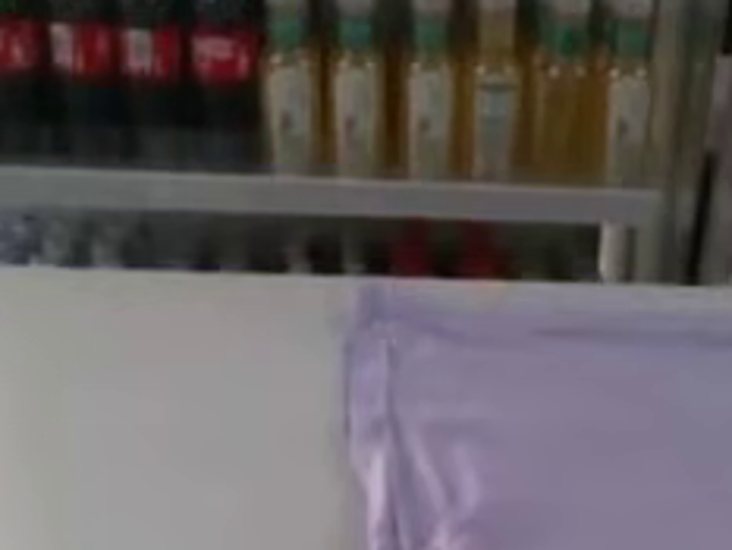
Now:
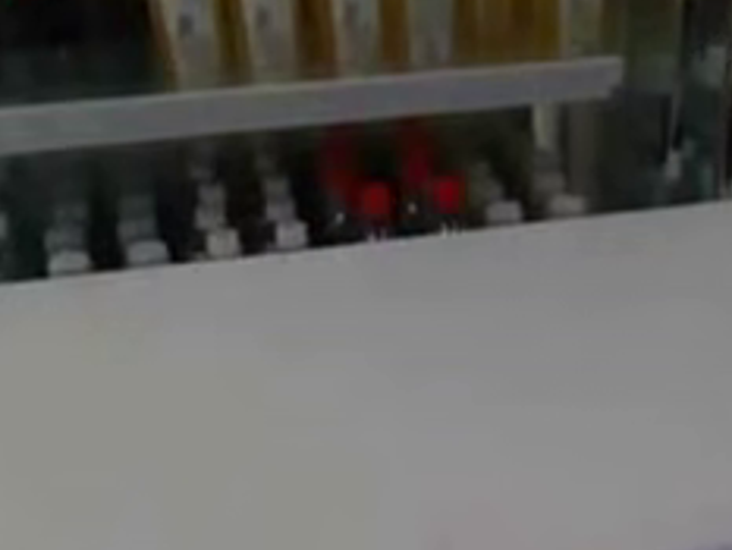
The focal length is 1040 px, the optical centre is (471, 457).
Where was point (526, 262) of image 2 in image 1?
[447, 302]
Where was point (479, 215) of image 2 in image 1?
hidden
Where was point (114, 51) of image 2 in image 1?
[229, 138]
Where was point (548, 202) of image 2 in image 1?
hidden
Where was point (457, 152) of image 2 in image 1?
[516, 259]
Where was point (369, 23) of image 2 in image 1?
[439, 138]
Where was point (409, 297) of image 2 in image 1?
[346, 312]
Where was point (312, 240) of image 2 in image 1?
hidden
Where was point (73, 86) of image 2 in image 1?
[190, 161]
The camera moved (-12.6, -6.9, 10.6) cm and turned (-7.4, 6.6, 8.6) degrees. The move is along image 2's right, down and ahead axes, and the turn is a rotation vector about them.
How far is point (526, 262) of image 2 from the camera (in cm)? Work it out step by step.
Match in image 1: (447, 302)
Lens distortion: small
Without the rotation = (447, 302) rotated by (7.4, -6.6, -8.6) degrees = (290, 174)
Shift in x = 290 - 526 = -236 px
Pixels from centre = 290 - 471 = -181 px
Depth = (focal length × move right - pixels from centre × move ahead) / shift = (1040 × (-12.6) - (-181) × 10.6) / (-236) = (-13104 - (-1918.6)) / (-236) = -11185.4 / (-236) = 47.4 cm
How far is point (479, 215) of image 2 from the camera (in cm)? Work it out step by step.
Match in image 1: hidden, so can't triangulate
Depth by eye ≈ 108.8 cm
